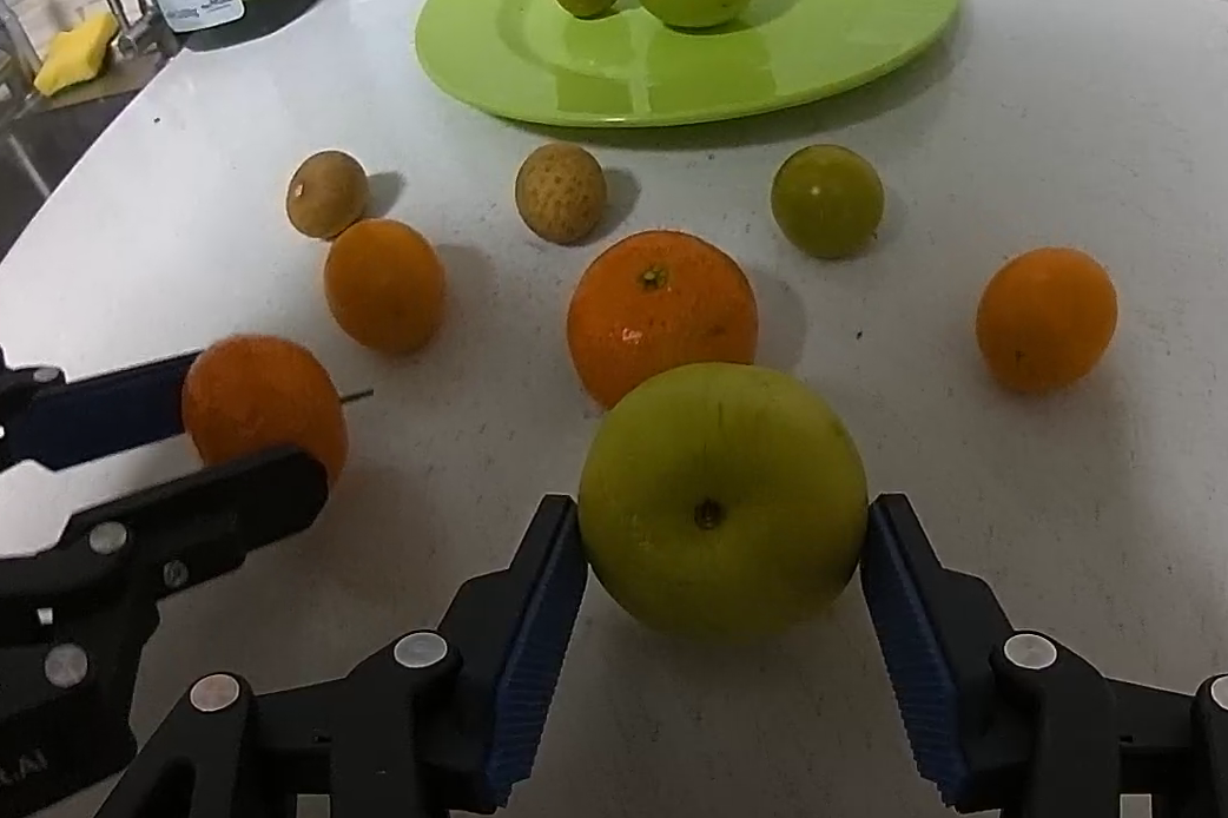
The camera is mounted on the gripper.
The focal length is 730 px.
**Any idea how wide the large green apple seen at (x=723, y=502) is?**
Around 1.7 inches

